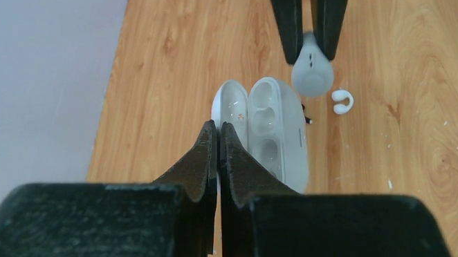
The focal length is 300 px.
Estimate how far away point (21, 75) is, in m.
0.474
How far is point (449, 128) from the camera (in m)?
0.284
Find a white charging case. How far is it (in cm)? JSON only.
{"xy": [265, 115], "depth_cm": 15.5}
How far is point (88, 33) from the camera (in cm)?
57.7
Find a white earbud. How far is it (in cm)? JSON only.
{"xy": [311, 77], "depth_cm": 11.1}
